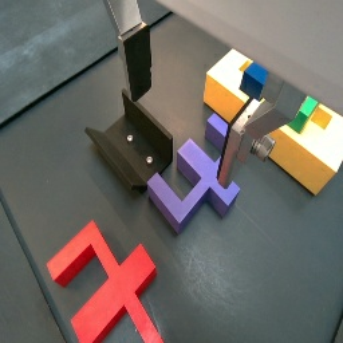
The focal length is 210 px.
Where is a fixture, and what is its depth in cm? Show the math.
Location: (131, 148)
Opposite edges: (113, 124), (160, 172)
Apparent span = sqrt((160 - 113)^2 + (172 - 124)^2) = 67 px
True span: about 11.7 cm
Distance from the camera = focal length * true span / apparent span = 210 * 11.7 / 67 = 36.7 cm
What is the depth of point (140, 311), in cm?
23.4
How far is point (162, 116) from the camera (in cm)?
40.5
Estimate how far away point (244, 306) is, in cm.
26.4
